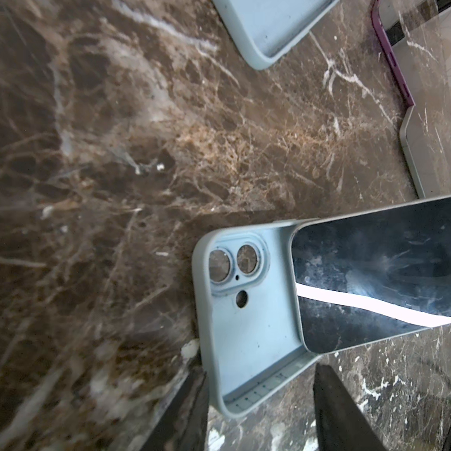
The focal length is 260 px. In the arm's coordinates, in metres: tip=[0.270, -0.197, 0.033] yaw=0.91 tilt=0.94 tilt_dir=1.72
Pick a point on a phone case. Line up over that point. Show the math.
Phone case: at (255, 354)
Spot straight below the gripper: (220, 368)
Offset right in the image ~ 0.020 m
Offset up in the image ~ 0.002 m
Image right, in the arm's axes = (cos(yaw), sin(yaw)) = (cos(0.91), sin(0.91)) = (0.614, 0.790)
Image up, in the arm's axes = (-sin(yaw), cos(yaw)) = (-0.790, 0.614)
Move = offset right * image right + offset up * image up = 0.020 * (0.614, 0.790) + 0.002 * (-0.790, 0.614) = (0.011, 0.017) m
Goal = tip + move = (0.270, -0.197) + (0.011, 0.017) = (0.281, -0.180) m
Length of the move = sqrt(0.011**2 + 0.017**2) = 0.02025 m
Lined up before the move (within 0.02 m)? 0.02025 >= 0.02, so no
